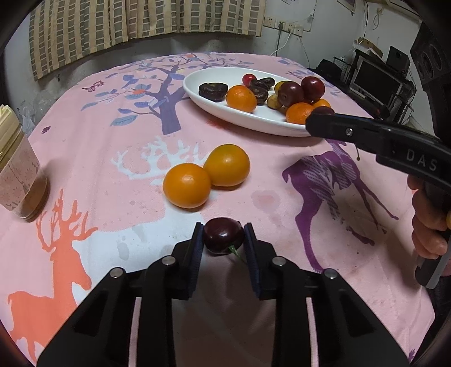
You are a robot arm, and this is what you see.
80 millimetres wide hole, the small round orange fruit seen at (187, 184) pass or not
yes
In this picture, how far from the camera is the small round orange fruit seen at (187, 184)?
Roughly 120 millimetres from the viewpoint.
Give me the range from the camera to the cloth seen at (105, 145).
172 millimetres.
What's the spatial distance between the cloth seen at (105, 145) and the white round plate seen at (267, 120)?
Around 188 millimetres.
